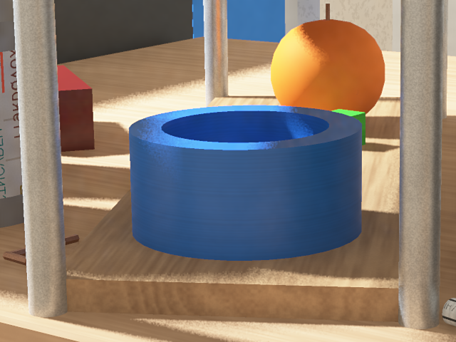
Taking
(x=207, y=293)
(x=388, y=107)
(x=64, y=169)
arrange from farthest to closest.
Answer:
(x=388, y=107) → (x=64, y=169) → (x=207, y=293)

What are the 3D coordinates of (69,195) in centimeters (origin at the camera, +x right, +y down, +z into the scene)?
(-8.7, 1.3, 79.6)

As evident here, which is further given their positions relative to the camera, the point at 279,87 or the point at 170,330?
the point at 279,87

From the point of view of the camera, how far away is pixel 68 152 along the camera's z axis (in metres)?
0.909

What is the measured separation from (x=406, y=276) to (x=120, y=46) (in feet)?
2.753

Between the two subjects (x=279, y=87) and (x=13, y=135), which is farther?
(x=279, y=87)

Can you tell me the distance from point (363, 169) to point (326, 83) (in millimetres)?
100

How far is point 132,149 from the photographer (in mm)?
642

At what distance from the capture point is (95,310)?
59.6 centimetres

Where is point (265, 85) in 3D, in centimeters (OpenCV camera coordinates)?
(2.9, -6.7, 114.1)

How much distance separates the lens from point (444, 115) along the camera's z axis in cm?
99.4

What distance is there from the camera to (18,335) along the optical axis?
0.588 m

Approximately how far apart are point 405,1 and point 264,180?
10.7cm

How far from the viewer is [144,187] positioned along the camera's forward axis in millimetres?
634

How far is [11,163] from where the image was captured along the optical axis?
0.729 m

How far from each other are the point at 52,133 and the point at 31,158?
1.3cm

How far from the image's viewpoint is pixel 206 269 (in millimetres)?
604

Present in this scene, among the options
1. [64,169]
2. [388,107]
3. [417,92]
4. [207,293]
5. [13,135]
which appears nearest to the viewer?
[417,92]

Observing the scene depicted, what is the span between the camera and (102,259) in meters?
0.621

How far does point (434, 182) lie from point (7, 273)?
0.677ft

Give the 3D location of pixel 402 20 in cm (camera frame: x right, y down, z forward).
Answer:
(6.6, -5.7, 54.7)

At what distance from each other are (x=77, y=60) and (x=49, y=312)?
2.365ft
